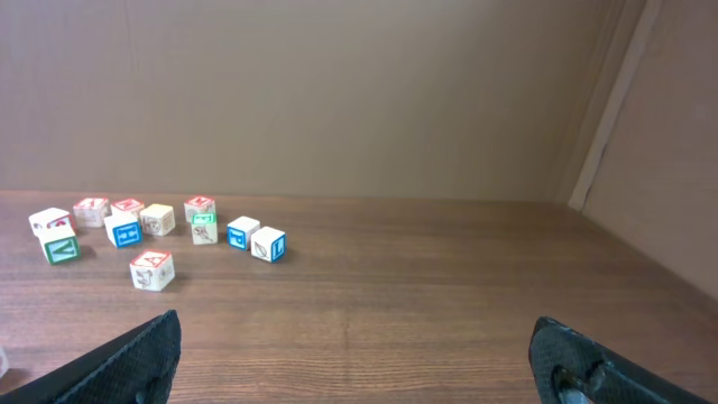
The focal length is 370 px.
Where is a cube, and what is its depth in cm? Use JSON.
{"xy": [153, 265], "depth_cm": 37.2}
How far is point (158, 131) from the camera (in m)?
0.555
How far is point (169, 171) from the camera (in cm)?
58.5
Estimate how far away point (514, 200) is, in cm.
69.4
